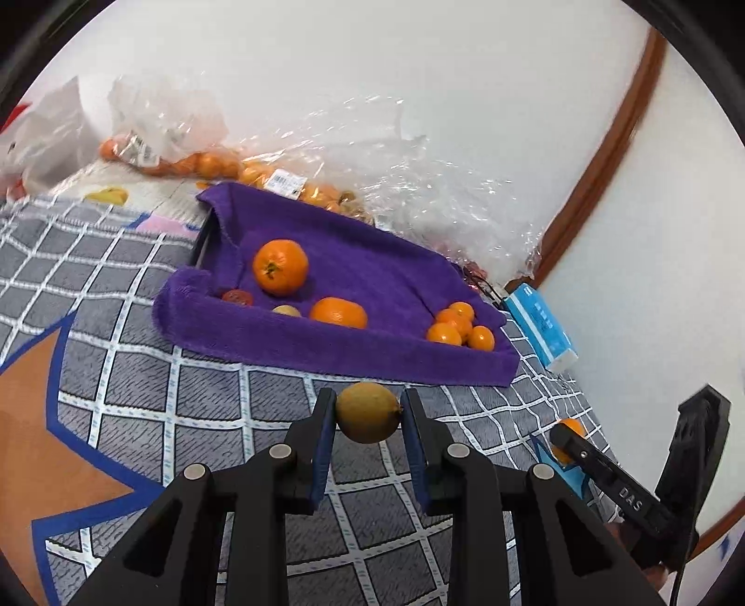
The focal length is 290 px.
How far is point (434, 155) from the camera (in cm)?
46.8
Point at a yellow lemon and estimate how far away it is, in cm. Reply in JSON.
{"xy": [369, 412], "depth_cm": 10.7}
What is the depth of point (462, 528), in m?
0.048
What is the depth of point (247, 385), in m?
0.150
